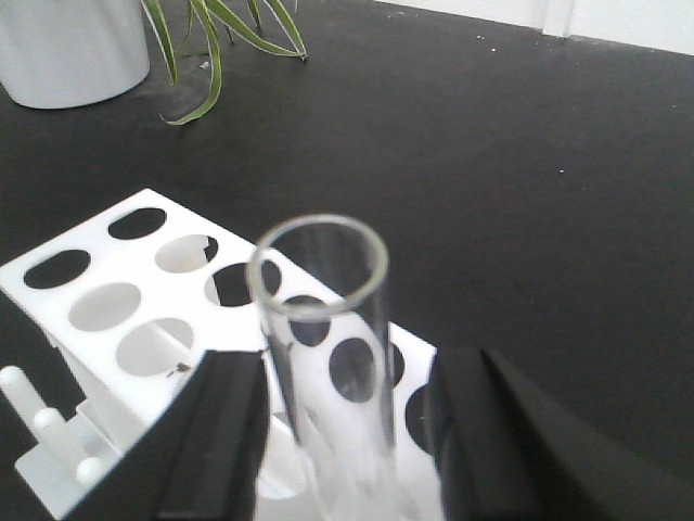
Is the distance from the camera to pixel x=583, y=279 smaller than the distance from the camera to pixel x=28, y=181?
Yes

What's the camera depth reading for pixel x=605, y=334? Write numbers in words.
Twenty-nine centimetres

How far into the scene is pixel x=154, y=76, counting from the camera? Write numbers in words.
Fifty-seven centimetres

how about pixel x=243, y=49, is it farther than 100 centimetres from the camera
No

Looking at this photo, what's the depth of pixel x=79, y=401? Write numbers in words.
Twenty-seven centimetres

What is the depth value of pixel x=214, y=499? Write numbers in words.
Seven centimetres

